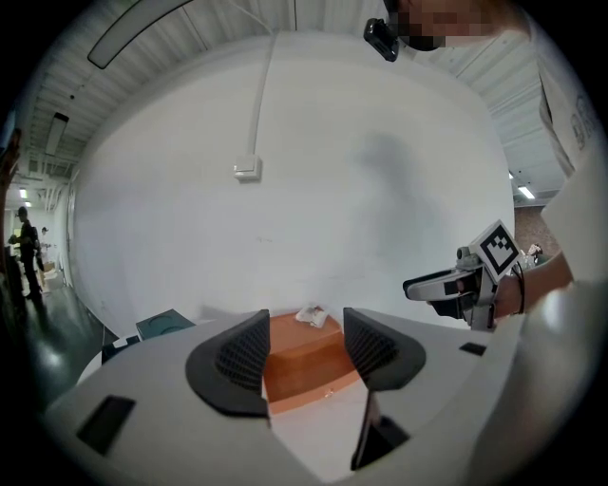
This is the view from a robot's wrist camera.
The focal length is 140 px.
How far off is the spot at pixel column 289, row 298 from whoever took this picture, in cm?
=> ~52.0 centimeters
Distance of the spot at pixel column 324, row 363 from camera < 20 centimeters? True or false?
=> false
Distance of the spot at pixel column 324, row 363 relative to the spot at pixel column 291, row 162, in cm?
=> ~64.7 centimeters
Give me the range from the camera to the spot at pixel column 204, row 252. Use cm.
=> ~51.3 centimeters
